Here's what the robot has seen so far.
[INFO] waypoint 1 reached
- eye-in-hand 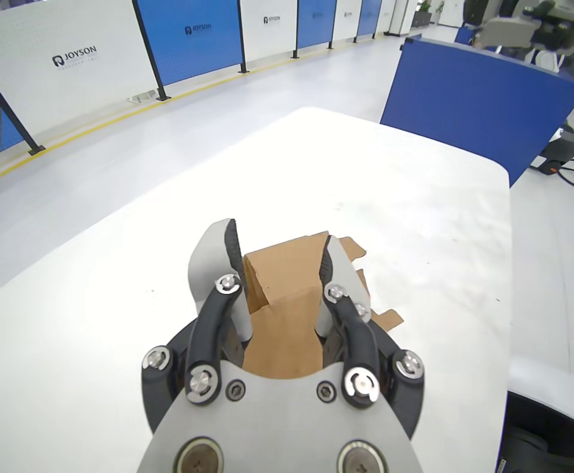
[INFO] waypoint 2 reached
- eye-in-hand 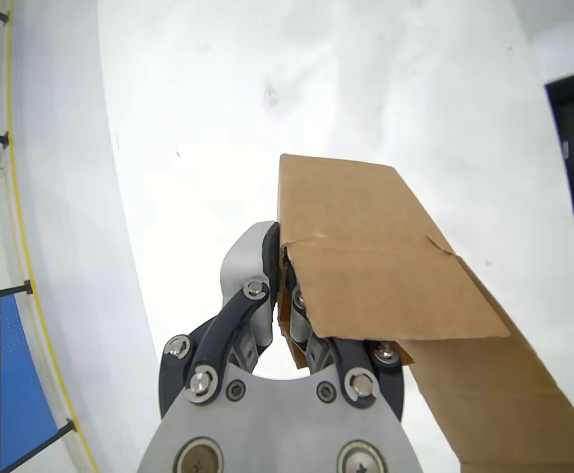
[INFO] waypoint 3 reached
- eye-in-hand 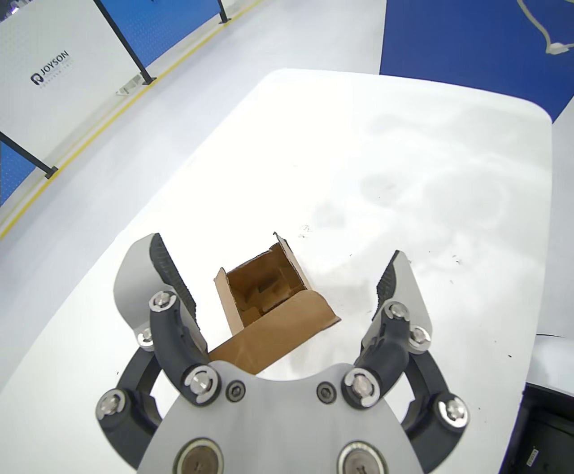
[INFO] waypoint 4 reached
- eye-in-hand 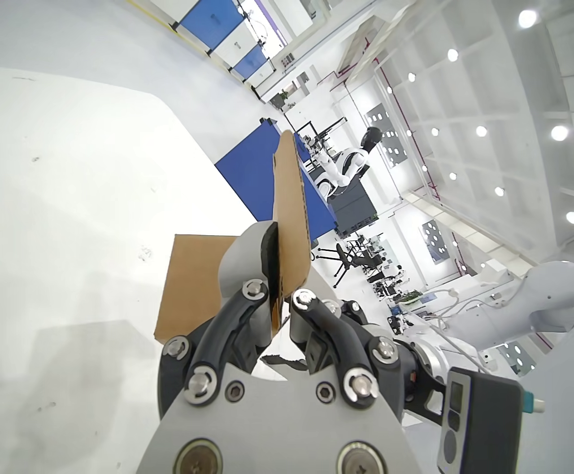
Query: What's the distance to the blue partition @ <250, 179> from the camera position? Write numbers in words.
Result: forty-one inches
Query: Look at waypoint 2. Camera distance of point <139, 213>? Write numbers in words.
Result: fifteen inches
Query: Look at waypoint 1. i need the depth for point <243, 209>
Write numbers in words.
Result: fifteen inches
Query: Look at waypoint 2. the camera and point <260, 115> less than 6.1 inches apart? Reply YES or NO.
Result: NO
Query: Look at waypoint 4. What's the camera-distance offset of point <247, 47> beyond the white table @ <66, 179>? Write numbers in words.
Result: one hundred seventy-seven inches
